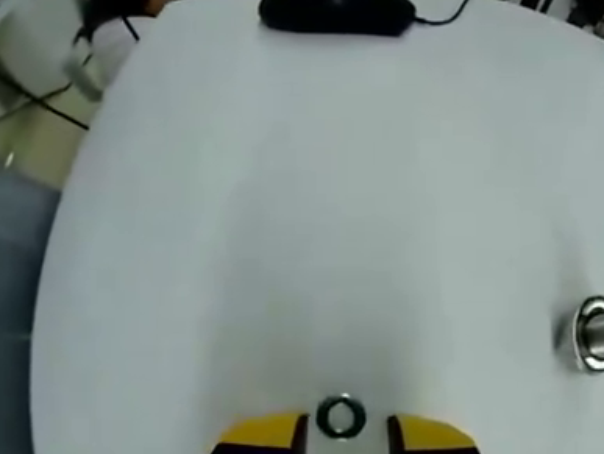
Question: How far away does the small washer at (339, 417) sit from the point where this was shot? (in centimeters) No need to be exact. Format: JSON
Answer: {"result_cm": 11}

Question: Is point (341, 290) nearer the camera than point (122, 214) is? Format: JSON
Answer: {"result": true}

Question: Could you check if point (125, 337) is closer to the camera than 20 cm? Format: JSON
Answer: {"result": true}

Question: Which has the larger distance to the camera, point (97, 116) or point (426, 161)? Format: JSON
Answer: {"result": "point (97, 116)"}

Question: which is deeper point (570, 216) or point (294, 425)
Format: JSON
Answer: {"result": "point (570, 216)"}

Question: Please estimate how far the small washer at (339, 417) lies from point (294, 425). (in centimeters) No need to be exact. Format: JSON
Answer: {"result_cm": 3}

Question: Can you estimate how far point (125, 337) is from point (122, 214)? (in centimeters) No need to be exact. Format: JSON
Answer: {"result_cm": 7}

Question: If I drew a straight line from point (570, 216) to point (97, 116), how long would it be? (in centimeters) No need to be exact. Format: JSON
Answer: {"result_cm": 31}

